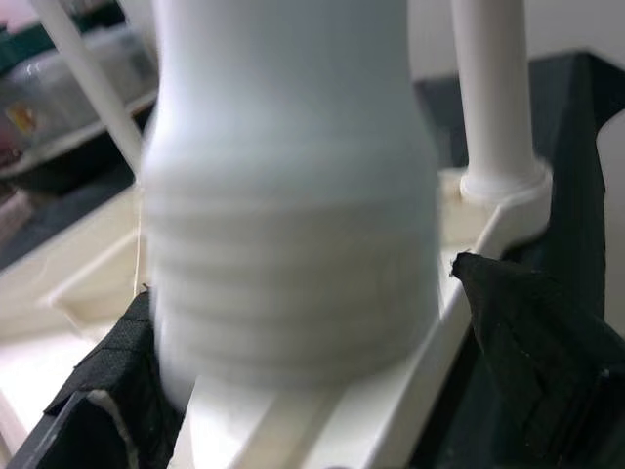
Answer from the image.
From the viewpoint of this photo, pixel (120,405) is six centimetres away.
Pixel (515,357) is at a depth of eight centimetres.
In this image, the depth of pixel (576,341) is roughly six centimetres.
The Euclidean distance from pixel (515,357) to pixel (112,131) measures fifty-five centimetres.
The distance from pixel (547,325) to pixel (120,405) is seven centimetres.
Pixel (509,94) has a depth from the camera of twenty-two centimetres.
